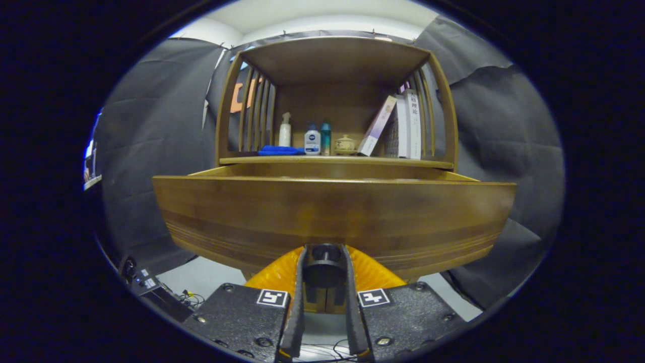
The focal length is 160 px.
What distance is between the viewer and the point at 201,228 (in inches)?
6.14

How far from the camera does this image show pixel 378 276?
84mm

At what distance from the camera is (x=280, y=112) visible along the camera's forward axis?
636mm

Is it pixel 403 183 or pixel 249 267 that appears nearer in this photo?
pixel 403 183

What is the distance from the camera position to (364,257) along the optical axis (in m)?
0.115

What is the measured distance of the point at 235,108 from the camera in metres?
0.920

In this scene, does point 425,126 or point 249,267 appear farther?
point 425,126

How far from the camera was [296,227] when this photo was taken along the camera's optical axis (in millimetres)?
144

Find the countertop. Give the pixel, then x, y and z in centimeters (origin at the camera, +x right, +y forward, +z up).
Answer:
[332,160], at (1.0, 30.2, 5.0)

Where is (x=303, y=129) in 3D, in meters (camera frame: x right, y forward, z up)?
(-0.101, 0.646, 0.262)

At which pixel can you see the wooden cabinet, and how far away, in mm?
(336, 101), 604 mm

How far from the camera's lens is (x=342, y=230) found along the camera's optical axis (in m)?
0.142

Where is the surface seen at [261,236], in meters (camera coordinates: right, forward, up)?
(-0.067, 0.150, -0.062)

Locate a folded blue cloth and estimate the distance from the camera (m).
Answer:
[279, 149], 0.514 m

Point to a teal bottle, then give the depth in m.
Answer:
(326, 137), 0.614 m

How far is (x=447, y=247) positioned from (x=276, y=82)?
803mm

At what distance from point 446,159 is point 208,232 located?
18.44 inches

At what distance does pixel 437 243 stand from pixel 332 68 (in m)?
0.644

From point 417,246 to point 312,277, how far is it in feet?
0.382

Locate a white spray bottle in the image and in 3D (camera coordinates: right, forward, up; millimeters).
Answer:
(285, 130), at (-169, 613, 248)

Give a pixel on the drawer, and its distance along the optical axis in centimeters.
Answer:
(332,217), 14.0 centimeters

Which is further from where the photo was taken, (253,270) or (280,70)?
(280,70)

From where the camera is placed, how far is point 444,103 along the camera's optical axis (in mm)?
254
